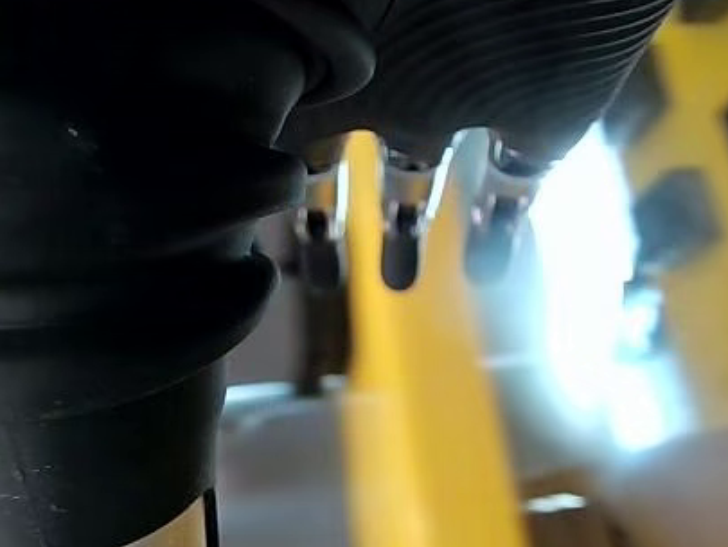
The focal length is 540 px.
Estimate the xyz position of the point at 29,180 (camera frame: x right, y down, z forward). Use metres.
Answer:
(-0.030, -0.008, 0.048)

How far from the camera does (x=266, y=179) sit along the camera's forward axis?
0.064 metres

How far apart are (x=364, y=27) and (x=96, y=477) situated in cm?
6.2

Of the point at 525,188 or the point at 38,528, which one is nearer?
the point at 38,528

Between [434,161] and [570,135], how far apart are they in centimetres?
3.0

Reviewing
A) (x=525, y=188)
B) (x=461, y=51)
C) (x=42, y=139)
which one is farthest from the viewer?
(x=525, y=188)

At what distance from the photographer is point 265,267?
0.245ft

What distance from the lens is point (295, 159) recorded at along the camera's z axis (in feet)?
0.233

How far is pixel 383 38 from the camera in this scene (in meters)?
0.076

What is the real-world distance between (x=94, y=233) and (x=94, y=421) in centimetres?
2.4

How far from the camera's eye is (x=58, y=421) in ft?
0.188

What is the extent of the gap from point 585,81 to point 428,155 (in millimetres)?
38

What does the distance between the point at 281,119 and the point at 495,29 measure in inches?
1.21

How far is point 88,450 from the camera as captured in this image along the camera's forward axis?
61 millimetres

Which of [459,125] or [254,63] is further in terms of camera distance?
[459,125]

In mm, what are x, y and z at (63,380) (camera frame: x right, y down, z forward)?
(-31, 11, 53)

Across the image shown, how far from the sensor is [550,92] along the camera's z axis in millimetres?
86

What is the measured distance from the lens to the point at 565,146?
0.111m

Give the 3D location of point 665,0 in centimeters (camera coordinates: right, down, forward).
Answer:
(3.8, -3.4, 7.5)

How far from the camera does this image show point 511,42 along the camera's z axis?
77 mm

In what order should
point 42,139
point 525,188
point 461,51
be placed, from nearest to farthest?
point 42,139, point 461,51, point 525,188

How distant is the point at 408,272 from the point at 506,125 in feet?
0.278

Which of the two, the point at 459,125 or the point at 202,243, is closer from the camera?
the point at 202,243
